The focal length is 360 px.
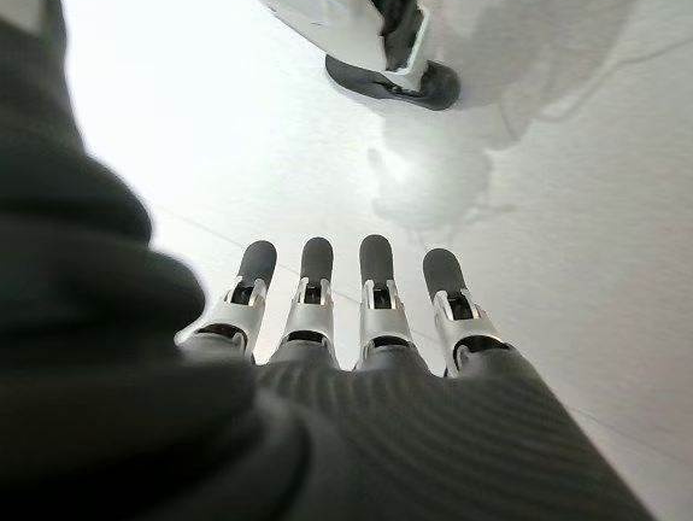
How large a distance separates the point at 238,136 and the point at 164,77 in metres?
0.150

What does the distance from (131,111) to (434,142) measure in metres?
0.492

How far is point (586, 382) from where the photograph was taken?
21.06 inches

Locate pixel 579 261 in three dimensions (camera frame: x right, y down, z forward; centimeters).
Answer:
(29.6, 0.0, 48.5)

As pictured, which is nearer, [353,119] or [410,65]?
[410,65]

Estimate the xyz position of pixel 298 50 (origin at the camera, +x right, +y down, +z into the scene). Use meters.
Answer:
(-0.067, -0.292, 0.486)

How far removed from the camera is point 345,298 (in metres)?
0.591

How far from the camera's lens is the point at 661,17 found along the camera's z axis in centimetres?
38.8

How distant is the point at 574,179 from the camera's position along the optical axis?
45.7 cm

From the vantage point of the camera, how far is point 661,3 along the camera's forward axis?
1.260 ft

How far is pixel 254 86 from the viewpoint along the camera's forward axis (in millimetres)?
514

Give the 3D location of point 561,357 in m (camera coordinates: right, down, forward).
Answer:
(0.299, 0.136, 0.531)

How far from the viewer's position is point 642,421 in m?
0.533

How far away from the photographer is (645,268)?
46.9 cm

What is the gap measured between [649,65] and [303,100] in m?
0.404

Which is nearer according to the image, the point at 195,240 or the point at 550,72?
the point at 550,72

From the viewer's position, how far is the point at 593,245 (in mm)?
475

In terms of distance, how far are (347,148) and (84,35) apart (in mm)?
475

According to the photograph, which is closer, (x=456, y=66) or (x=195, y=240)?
(x=456, y=66)

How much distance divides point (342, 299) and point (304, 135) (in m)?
0.265

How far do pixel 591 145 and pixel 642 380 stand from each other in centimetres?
32.5
